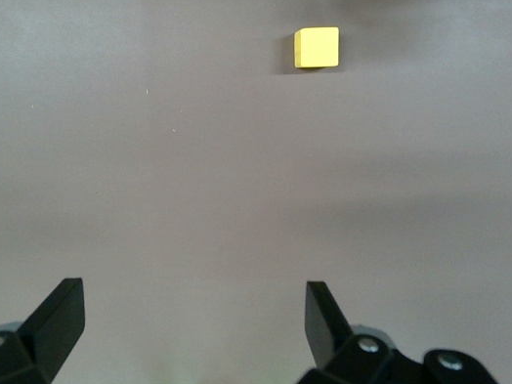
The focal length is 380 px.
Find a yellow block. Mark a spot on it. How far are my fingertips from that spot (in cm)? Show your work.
Where the fingertips would meet: pixel (198, 290), depth ≈ 16.4 cm
Yellow block: pixel (315, 43), depth ≈ 48.8 cm
Forward = object depth − fingertip depth = 48.8 − 16.4 = 32.4 cm
Right of the fingertips ≈ 13.0 cm
Down from the fingertips ≈ -20.2 cm
Total distance = √(forward² + right² + down²) = √(32.4² + 13.0² + (-20.2)²) = 40.3 cm
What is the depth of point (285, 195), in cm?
57.7
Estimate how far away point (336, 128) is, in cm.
55.7
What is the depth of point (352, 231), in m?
0.59
